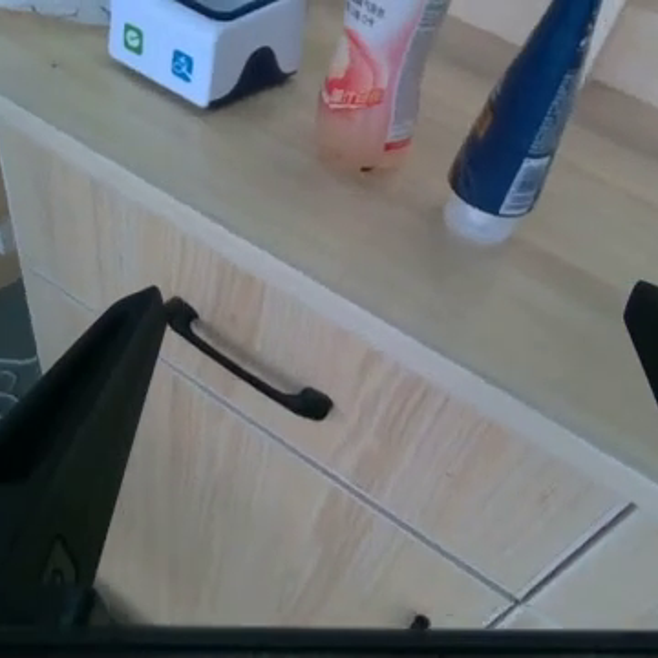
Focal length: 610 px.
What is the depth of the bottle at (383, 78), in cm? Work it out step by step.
Physical size ≈ 5.9 cm
Edge pixels: (330, 64), (420, 89)
Size in the image = sqrt((420 - 330)^2 + (89 - 64)^2) = 93 px
Depth = focal length * physical size / size in the image = 610 * 5.9 / 93 = 38.7 cm
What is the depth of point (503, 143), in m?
0.338
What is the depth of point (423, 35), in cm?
35.5
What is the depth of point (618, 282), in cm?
40.7
